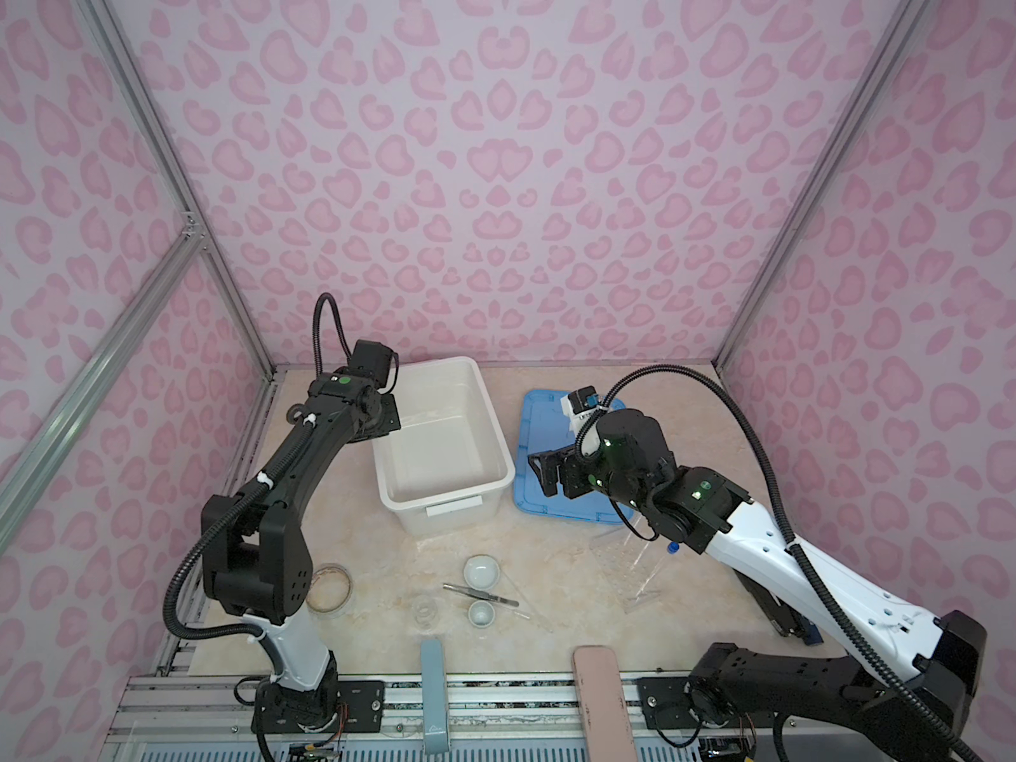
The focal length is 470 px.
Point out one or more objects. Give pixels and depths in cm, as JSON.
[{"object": "small white ceramic dish", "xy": [481, 613], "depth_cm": 83.2}, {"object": "glass stirring rod", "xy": [512, 581], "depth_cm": 88.0}]
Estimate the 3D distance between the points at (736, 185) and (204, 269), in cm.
108.4
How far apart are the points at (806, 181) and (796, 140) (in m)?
0.087
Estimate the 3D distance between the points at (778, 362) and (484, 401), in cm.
67.6
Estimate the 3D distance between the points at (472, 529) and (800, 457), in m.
0.705
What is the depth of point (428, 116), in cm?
83.4
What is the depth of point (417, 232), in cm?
99.0
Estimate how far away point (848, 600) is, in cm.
42.9
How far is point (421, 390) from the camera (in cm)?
102.9
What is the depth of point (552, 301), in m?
1.126
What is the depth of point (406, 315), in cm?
115.1
